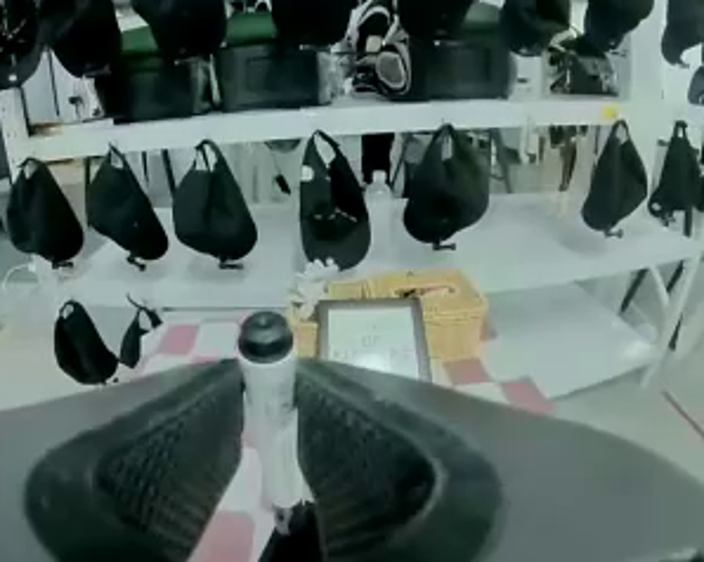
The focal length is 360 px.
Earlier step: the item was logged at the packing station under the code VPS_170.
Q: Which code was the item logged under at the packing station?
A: VPS_170
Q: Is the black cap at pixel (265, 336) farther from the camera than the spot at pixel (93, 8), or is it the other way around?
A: I'd go with the spot at pixel (93, 8).
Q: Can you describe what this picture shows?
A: A gripper holds a white cylindrical object with a black top in front of white shelves hung with black caps, with a wicker basket and a framed sign on a red and white checked cloth.
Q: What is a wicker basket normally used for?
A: Holding or carrying things
